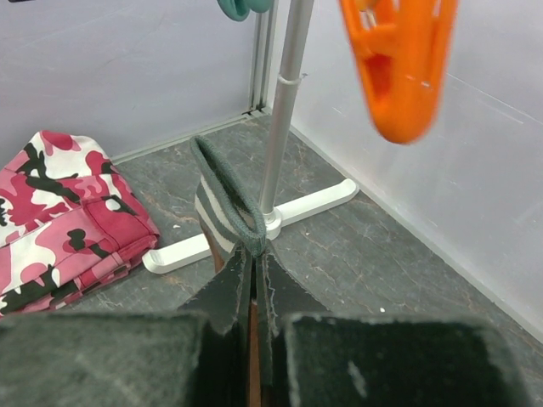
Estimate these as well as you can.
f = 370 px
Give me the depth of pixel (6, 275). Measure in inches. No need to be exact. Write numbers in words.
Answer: Seventeen inches.
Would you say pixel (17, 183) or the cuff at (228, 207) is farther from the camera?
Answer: Pixel (17, 183).
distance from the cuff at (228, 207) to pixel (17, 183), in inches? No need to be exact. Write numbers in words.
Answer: Twenty-one inches.
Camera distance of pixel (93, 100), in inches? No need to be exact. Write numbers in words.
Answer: Twenty-five inches.
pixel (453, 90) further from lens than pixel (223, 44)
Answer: Nope.
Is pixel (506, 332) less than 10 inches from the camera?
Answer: Nope.
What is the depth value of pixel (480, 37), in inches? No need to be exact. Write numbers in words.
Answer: Eighteen inches.
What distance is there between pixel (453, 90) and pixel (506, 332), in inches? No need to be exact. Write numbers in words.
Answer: Thirteen inches.
